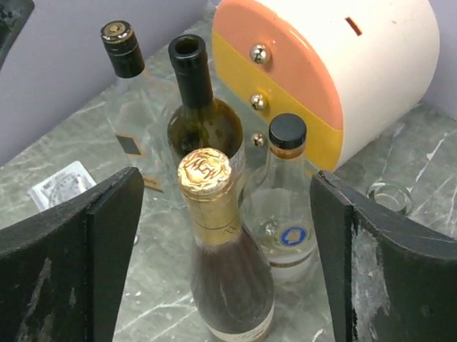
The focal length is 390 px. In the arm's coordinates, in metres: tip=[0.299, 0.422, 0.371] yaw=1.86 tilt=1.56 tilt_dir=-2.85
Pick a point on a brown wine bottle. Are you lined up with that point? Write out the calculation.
Brown wine bottle: at (229, 268)
Going straight down, the gripper lands at: (251, 329)
Offset right in the image ≈ -0.010 m
Offset up in the image ≈ 0.015 m
Image right, in the arm's axes = (cos(yaw), sin(yaw)) = (cos(1.86), sin(1.86)) = (-0.285, 0.958)
Image up, in the arm's axes = (-sin(yaw), cos(yaw)) = (-0.958, -0.285)
Move = offset right × image right + offset up × image up = -0.010 × (-0.285, 0.958) + 0.015 × (-0.958, -0.285) = (-0.012, -0.014) m
Goal = tip + move = (0.299, 0.422) + (-0.012, -0.014) = (0.287, 0.408) m
Distance to move = √((-0.012)² + (-0.014)²) = 0.018 m
Lined up (within 0.02 m)? 0.018 < 0.02, so yes
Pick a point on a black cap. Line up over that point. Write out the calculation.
Black cap: at (288, 131)
Going straight down, the gripper lands at: (251, 329)
Offset right in the image ≈ 0.034 m
Offset up in the image ≈ 0.105 m
Image right, in the arm's axes = (cos(yaw), sin(yaw)) = (cos(1.86), sin(1.86)) = (-0.285, 0.958)
Image up, in the arm's axes = (-sin(yaw), cos(yaw)) = (-0.958, -0.285)
Move = offset right × image right + offset up × image up = 0.034 × (-0.285, 0.958) + 0.105 × (-0.958, -0.285) = (-0.110, 0.003) m
Goal = tip + move = (0.299, 0.422) + (-0.110, 0.003) = (0.189, 0.425) m
Distance to move = √((-0.110)² + 0.003²) = 0.110 m
Lined up before moving (within 0.02 m)? 0.110 ≥ 0.02, so no
